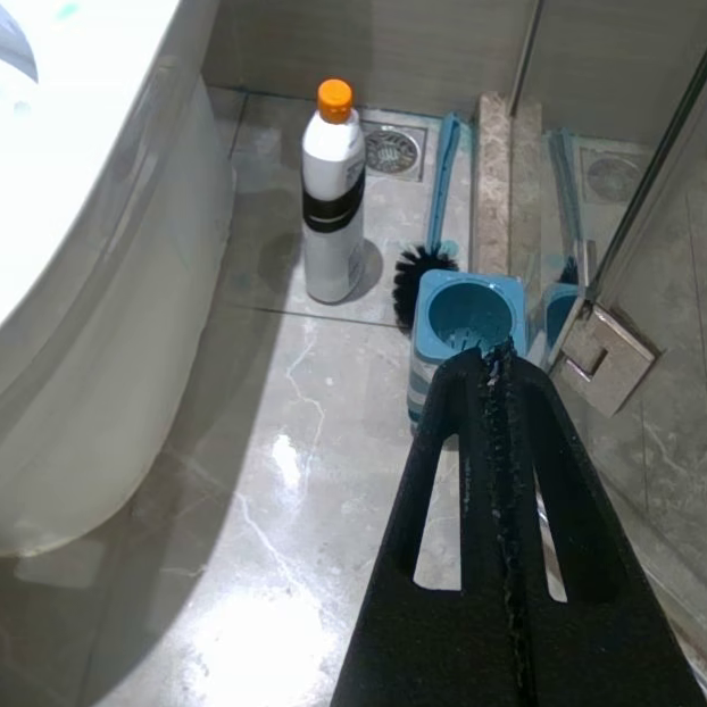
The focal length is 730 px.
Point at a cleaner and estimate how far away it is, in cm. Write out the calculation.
Location: (335, 132)
Edge pixels: (302, 190), (363, 190)
Apparent size = 363 - 302 = 61 px
Real size ≈ 6.1 cm
Depth = focal length * real size / apparent size = 730 * 6.1 / 61 = 73.0 cm
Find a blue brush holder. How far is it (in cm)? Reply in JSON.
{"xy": [472, 305], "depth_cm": 71.8}
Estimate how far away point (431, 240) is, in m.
0.908
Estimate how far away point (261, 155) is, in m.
0.945
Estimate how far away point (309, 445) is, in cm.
78.6
